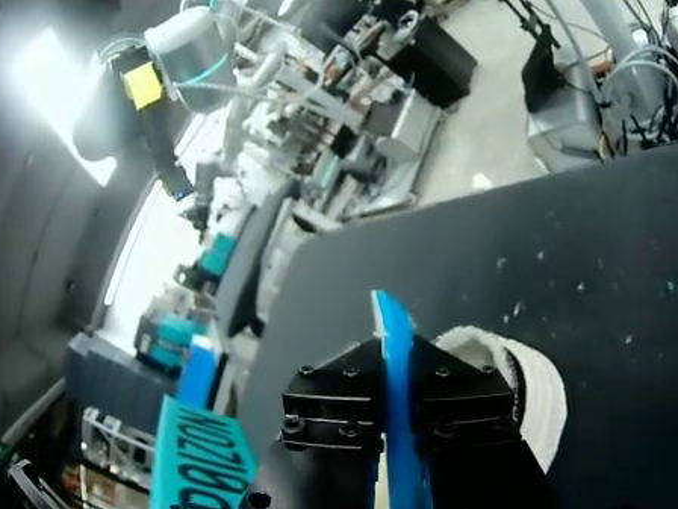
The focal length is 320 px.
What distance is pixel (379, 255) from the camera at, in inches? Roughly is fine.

around 14 inches

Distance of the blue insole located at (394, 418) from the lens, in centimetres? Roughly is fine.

around 9 centimetres

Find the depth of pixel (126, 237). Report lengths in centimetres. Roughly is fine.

around 459 centimetres

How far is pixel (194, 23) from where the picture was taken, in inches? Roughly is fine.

around 13 inches

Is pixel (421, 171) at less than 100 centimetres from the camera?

no

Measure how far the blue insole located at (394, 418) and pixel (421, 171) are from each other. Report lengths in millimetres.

around 1957 millimetres

